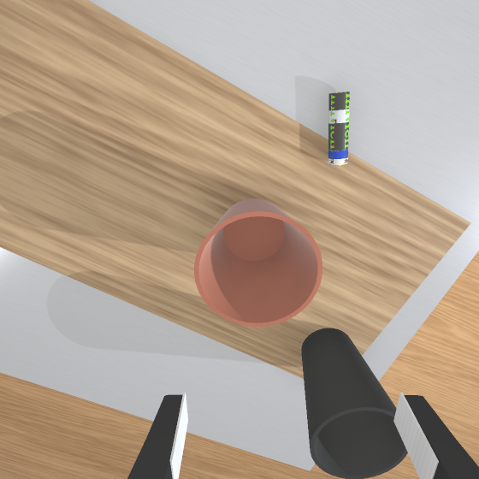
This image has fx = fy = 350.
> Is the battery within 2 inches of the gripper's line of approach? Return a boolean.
False
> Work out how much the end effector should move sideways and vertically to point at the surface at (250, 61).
0.5 inches to the left, then 4.8 inches up.
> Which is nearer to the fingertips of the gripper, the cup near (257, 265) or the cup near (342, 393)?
The cup near (342, 393).
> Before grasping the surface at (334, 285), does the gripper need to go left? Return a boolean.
False
